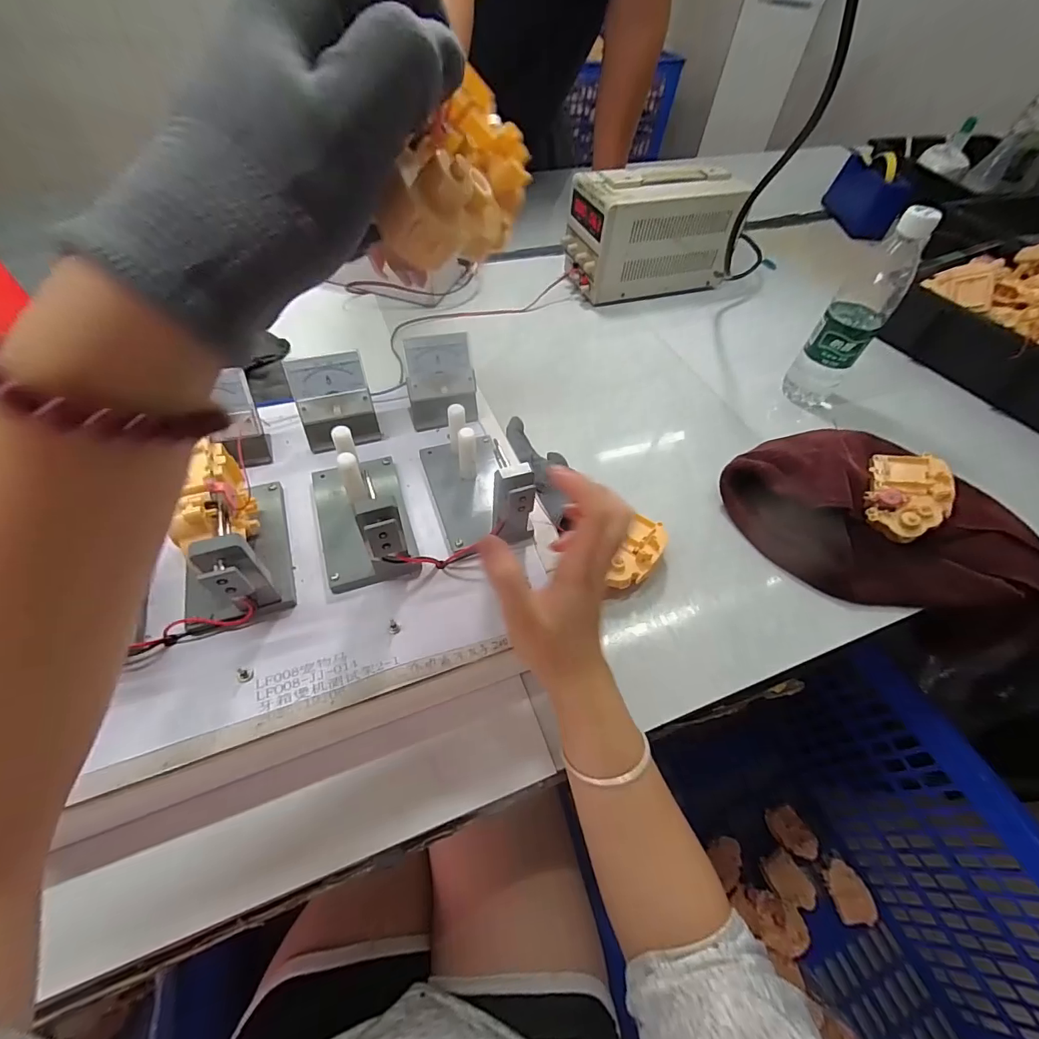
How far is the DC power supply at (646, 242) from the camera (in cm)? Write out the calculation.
Opposite edges: (571, 189), (752, 189)
Real size ≈ 30.0 cm
Size in the image = 752 - 571 = 181 px
Focal length ≈ 450 px
Distance from the camera = focal length · real size / size in the image = 450 · 30.0 / 181 = 74.6 cm
